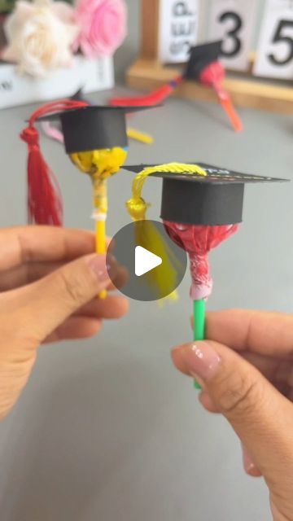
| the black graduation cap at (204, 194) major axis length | 5.6 cm |
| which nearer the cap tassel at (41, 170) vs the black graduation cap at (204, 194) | the black graduation cap |
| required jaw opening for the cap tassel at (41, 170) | 1.2 cm |
